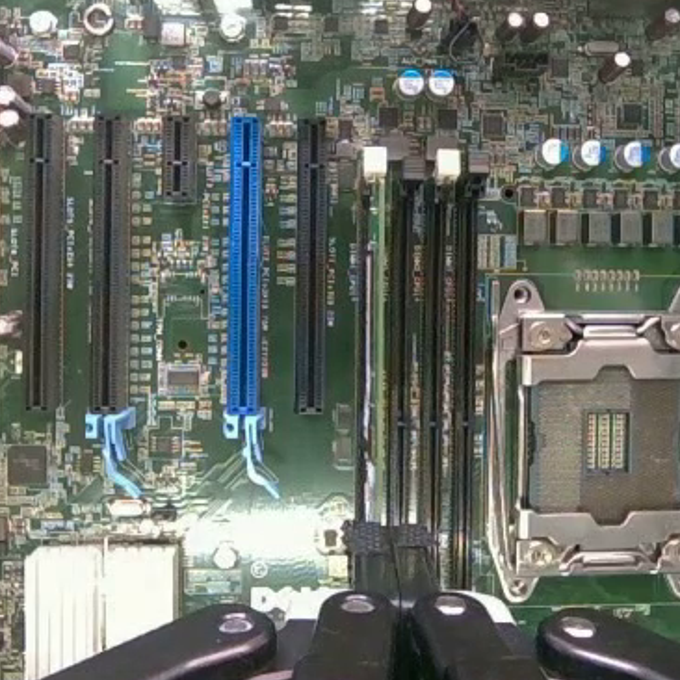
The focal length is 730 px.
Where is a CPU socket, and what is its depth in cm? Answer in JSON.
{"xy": [606, 456], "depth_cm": 23.6}
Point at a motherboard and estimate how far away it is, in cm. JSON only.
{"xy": [264, 270], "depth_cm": 23.2}
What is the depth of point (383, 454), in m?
0.228
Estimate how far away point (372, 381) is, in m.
0.230
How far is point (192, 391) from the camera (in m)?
0.231
